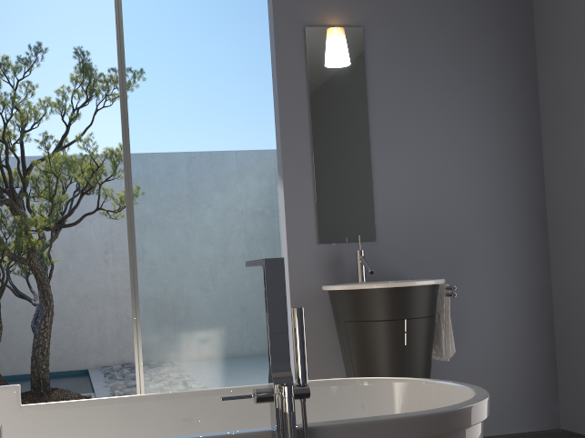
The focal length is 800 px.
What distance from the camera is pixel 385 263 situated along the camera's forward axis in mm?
4806

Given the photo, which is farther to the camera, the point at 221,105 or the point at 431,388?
the point at 221,105

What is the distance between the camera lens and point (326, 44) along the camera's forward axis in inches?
189

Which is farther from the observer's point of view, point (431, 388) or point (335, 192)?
point (335, 192)

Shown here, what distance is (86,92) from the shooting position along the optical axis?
22.5ft

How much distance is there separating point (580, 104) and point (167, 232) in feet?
8.09

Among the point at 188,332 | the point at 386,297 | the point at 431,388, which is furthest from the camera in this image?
the point at 188,332

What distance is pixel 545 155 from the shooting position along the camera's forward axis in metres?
5.13

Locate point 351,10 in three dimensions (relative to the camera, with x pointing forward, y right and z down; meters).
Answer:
(4.88, 0.34, -1.23)

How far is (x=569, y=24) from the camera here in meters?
4.87

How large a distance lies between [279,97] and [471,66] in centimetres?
123

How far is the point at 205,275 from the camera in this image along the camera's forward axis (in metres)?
4.62

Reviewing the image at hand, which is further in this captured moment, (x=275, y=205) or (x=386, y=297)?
(x=275, y=205)

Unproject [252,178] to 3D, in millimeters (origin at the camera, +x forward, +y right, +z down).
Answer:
(4742, -237, -236)

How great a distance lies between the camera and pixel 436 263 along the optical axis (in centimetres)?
490

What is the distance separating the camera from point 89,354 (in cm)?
1001

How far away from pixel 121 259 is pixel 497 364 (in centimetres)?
632

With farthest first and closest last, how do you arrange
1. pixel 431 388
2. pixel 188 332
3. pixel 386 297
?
pixel 188 332 → pixel 386 297 → pixel 431 388

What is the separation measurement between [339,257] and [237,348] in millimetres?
796

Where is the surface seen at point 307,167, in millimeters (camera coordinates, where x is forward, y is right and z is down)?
(4720, 81, -296)

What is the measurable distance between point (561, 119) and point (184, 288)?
2446mm

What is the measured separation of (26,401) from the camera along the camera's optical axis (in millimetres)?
6890

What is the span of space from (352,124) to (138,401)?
2493 mm
